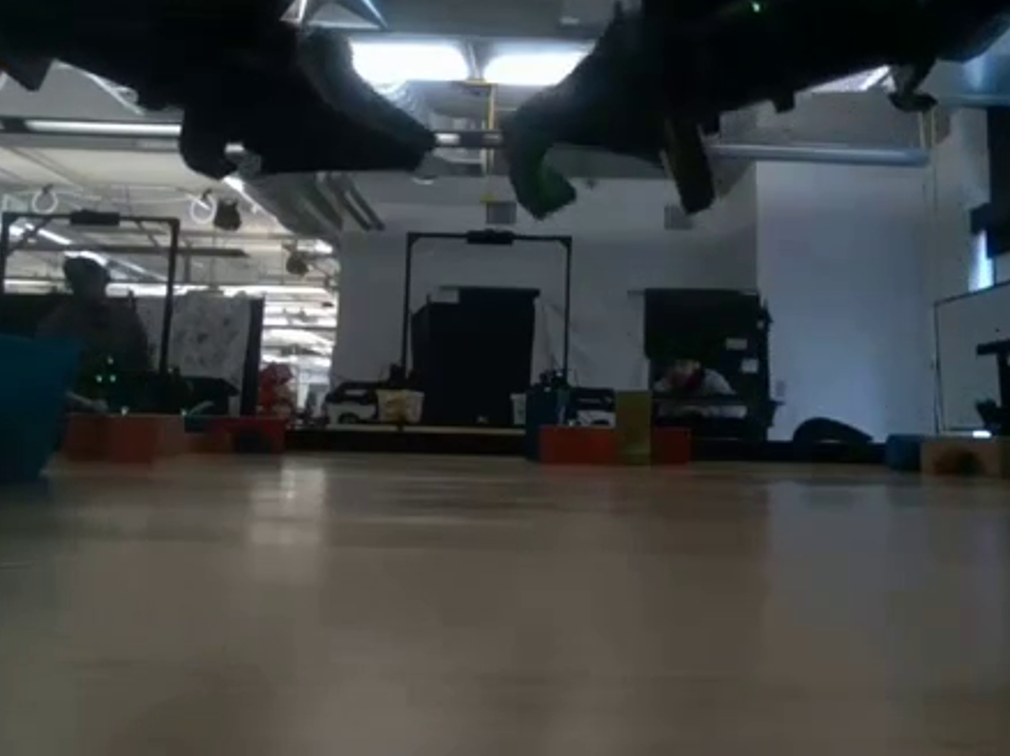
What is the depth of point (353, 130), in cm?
38.3
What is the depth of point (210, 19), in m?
0.367
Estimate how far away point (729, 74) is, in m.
0.392
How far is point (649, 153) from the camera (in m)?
0.430
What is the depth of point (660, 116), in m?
0.429
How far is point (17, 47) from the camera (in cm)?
37.3
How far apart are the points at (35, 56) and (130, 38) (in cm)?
6.2
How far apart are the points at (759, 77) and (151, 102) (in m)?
0.316
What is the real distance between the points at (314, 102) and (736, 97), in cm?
21.9
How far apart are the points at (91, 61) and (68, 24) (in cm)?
1.9
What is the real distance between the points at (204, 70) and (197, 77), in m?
0.004
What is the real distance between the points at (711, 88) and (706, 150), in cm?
6.5
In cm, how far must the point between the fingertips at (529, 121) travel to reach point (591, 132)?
3.7
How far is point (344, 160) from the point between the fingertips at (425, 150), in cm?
5.0
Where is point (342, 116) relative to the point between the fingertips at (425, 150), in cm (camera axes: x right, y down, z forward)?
-3.4, -0.6, -4.3
